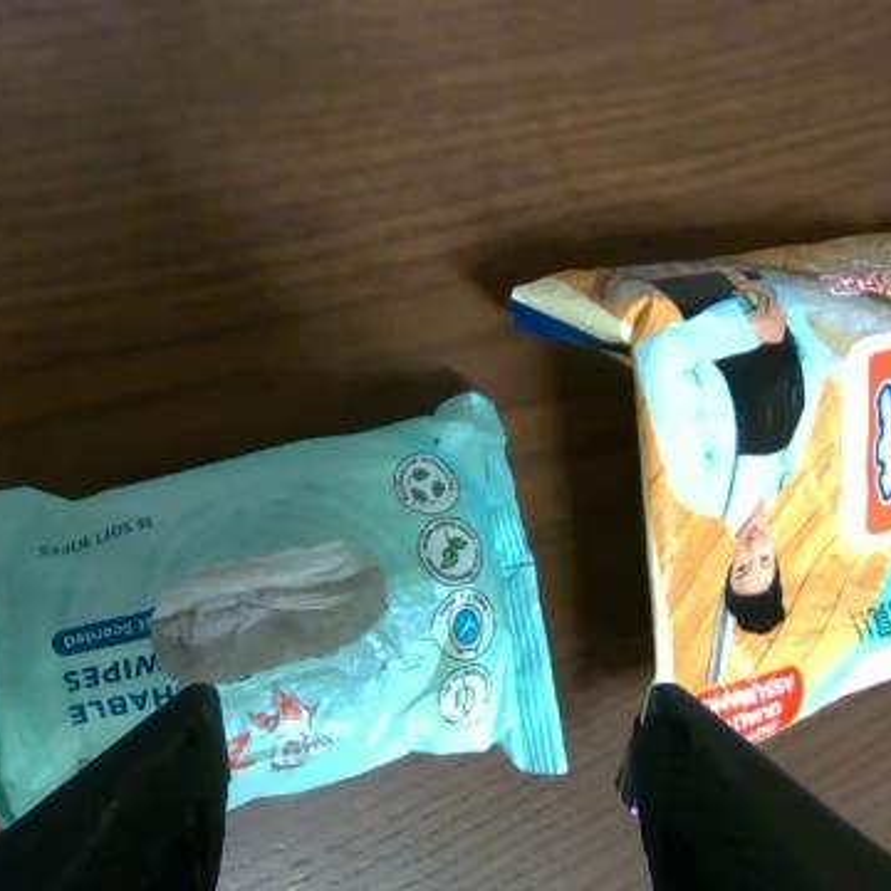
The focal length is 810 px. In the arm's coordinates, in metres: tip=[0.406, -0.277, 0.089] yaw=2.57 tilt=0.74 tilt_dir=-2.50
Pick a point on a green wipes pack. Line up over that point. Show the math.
Green wipes pack: pixel (305, 572)
Where the gripper would land: (321, 693)
Offset right in the picture ≈ -0.004 m
Offset up in the picture ≈ 0.023 m
Picture right, in the arm's axes = (cos(yaw), sin(yaw)) = (cos(2.57), sin(2.57)) = (-0.841, 0.541)
Picture up, in the arm's axes = (-sin(yaw), cos(yaw)) = (-0.541, -0.841)
Move = offset right * picture right + offset up * picture up = -0.004 * (-0.841, 0.541) + 0.023 * (-0.541, -0.841) = (-0.009, -0.022) m
Target = tip + move = (0.406, -0.277) + (-0.009, -0.022) = (0.397, -0.299) m
Distance to move = sqrt((-0.009)^2 + (-0.022)^2) = 0.024 m
Lined up before the move (within 0.02 m)? 0.024 >= 0.02, so no
